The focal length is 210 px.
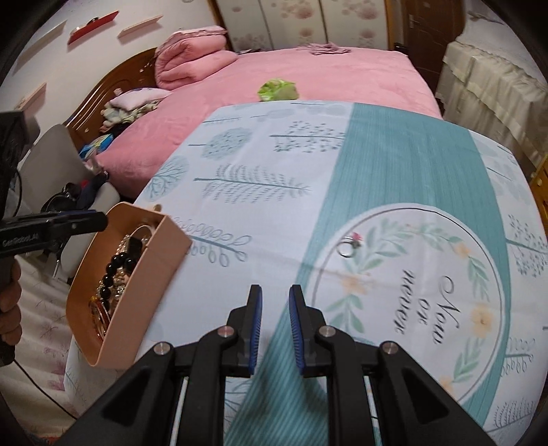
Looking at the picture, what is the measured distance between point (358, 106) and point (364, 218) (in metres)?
0.24

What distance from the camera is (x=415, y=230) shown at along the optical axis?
164mm

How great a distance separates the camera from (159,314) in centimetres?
17.7

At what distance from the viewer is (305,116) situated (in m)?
0.30

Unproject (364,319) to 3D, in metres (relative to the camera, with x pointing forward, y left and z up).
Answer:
(0.139, -0.068, -0.062)

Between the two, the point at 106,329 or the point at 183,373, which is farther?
the point at 106,329

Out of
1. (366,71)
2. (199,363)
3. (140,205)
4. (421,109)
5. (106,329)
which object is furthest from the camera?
(366,71)

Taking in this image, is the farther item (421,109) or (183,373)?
(421,109)

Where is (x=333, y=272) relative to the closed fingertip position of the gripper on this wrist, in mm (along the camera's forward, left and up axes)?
(35, -46, 7)

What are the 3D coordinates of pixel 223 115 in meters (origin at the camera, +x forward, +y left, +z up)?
(0.374, 0.106, 0.252)

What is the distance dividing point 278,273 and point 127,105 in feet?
5.49

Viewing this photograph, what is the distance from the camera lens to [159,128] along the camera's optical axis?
2.608 feet

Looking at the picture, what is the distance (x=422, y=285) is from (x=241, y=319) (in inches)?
5.75

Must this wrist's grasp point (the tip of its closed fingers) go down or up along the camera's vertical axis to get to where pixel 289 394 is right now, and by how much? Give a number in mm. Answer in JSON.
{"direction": "down", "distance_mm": 79}

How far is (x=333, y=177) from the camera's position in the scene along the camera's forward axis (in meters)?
0.22

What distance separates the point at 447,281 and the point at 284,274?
14.7cm

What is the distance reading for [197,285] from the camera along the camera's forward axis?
185mm

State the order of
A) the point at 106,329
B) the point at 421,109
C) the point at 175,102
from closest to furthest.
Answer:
the point at 106,329 < the point at 421,109 < the point at 175,102

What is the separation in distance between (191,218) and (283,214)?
0.11 m

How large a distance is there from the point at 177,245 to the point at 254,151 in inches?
6.52

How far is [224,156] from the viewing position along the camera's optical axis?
0.28 m

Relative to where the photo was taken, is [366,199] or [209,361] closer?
[209,361]

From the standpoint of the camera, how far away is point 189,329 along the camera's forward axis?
0.16 m

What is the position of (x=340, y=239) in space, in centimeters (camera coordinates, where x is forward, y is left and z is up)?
(17.8, -5.8, -0.3)

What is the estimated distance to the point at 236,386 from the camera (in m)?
0.13

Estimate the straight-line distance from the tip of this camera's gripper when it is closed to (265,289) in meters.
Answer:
0.04

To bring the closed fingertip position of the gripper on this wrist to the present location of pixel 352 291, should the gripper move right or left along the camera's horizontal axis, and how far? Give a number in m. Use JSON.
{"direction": "right", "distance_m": 0.060}
